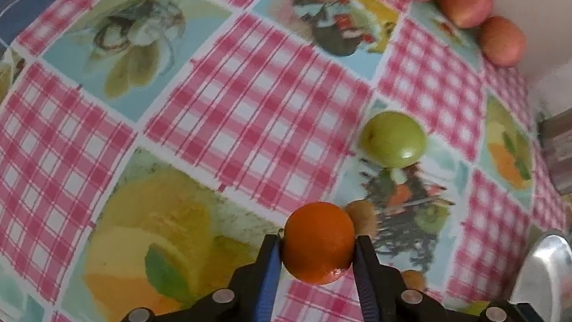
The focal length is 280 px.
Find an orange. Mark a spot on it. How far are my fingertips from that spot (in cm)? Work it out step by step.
Where the fingertips would meet: pixel (313, 241), depth ≈ 13.1 cm
Orange: pixel (317, 250), depth ≈ 10.9 cm
Forward = object depth - fingertip depth = 10.9 - 13.1 = -2.2 cm
Right of the fingertips ≈ 0.2 cm
Down from the fingertips ≈ -0.2 cm
Distance = √(forward² + right² + down²) = √((-2.2)² + 0.2² + (-0.2)²) = 2.2 cm
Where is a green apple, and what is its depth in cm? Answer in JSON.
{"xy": [394, 139], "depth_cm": 17.6}
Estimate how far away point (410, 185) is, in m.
0.209
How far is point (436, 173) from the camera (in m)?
0.221
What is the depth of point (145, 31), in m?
0.164
